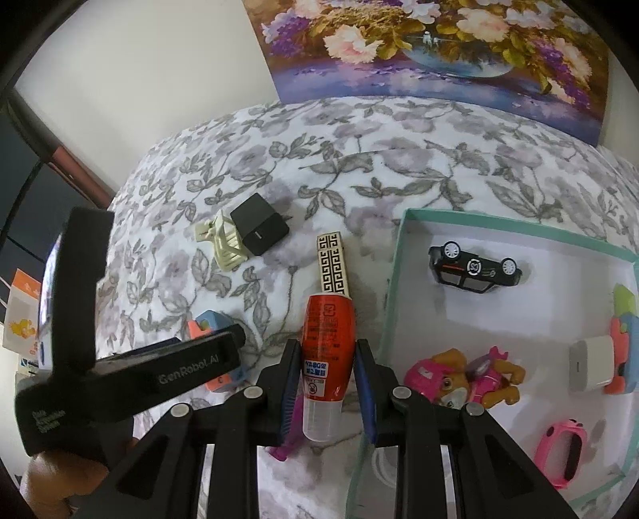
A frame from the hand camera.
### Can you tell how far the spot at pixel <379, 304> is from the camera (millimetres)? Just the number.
185

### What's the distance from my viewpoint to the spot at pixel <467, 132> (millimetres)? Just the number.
229

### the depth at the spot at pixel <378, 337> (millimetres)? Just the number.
175

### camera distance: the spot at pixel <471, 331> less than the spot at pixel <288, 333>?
Yes

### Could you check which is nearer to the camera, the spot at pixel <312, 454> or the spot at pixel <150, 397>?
spot at pixel <150, 397>

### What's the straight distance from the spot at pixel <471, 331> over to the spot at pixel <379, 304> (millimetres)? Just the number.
75

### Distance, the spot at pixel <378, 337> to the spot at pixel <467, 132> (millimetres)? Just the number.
275

